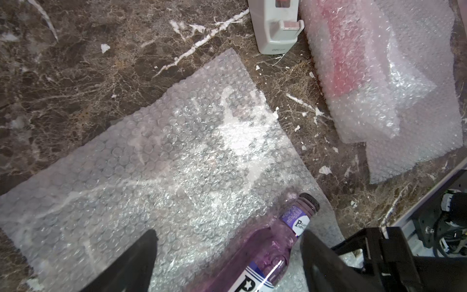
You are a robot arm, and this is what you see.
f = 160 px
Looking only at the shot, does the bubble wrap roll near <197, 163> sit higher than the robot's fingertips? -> Yes.
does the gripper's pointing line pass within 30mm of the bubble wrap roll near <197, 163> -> No.
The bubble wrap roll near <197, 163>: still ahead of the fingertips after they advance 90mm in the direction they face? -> Yes.
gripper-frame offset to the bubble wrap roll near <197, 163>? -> Left by 40mm, down by 26mm, forward by 115mm.
